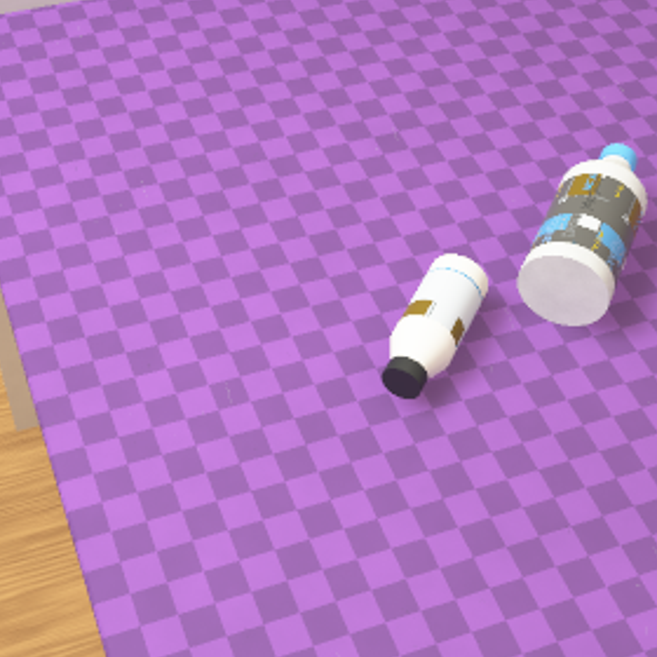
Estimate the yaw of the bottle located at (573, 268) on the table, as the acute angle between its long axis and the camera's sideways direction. 67°
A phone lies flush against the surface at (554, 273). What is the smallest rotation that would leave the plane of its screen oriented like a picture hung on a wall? 0°
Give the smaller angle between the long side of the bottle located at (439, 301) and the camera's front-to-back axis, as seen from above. 22°
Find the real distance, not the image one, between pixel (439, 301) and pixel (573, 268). 10.0 cm
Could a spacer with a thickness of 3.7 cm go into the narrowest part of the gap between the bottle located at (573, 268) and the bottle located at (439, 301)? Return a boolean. False
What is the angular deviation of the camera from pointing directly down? 41°
